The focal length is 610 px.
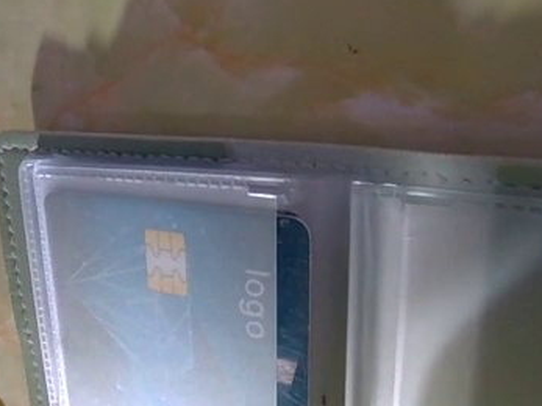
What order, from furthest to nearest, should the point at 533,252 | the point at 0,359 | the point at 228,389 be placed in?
the point at 0,359 → the point at 228,389 → the point at 533,252

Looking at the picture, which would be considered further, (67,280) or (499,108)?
(67,280)

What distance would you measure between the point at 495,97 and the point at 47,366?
0.102 meters

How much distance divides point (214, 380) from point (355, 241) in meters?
0.035

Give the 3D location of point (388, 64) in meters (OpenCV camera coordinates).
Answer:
(0.017, -0.020, 0.091)

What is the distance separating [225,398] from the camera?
0.100 m

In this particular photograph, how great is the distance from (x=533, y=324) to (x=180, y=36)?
0.240 feet

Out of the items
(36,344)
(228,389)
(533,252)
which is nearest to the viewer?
(533,252)

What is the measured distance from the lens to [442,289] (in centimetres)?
8.4

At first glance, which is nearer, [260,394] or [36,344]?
[260,394]

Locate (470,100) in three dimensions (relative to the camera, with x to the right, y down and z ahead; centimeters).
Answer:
(2.7, -1.4, 8.6)

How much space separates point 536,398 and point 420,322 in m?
0.018

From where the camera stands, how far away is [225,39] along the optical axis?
4.08 inches

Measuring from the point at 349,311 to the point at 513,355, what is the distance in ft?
0.077

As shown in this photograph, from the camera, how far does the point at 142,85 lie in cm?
11.4

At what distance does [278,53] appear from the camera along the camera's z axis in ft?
0.325

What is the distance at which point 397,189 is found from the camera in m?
0.086

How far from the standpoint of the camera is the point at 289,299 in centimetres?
9.2

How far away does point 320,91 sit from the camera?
0.097 meters

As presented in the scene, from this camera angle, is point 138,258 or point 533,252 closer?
point 533,252

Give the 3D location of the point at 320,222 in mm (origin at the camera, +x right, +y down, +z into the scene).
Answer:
(7, 3, 89)

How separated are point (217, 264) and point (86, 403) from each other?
49mm

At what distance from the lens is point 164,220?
0.100 meters
